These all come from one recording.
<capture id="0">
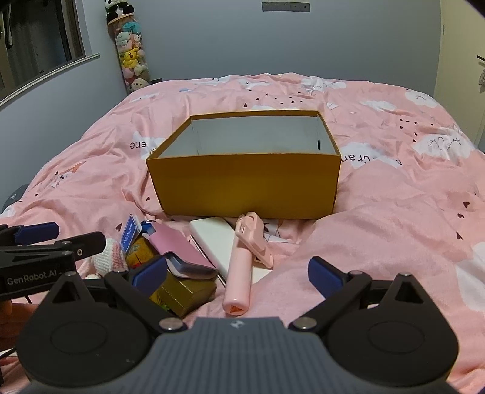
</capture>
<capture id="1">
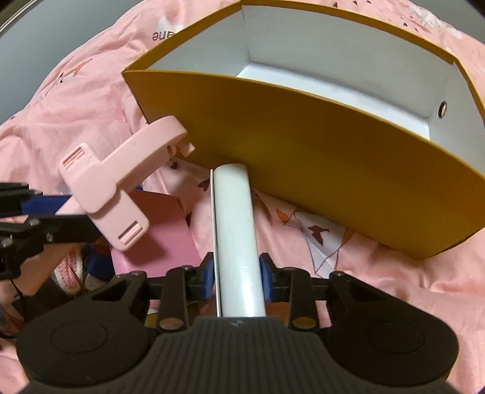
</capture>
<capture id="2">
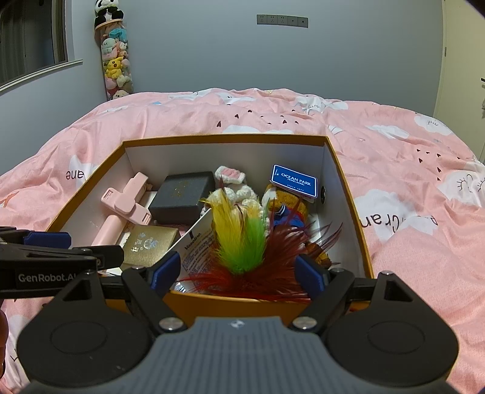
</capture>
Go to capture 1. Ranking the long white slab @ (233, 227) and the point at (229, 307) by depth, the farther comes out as the long white slab @ (233, 227).
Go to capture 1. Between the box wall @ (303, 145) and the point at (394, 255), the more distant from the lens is the point at (394, 255).
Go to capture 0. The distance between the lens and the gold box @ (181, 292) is 25.6 cm.
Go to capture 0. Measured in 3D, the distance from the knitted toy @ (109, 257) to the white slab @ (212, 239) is 15.6 cm.
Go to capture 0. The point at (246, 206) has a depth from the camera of 36.0 cm.
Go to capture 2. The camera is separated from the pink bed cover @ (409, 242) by 18.7 cm.
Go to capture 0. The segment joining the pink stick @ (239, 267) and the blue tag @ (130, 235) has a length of 18.1 cm.
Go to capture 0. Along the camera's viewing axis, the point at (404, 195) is 26.7 cm out.
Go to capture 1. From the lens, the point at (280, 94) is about 10.4 cm away.
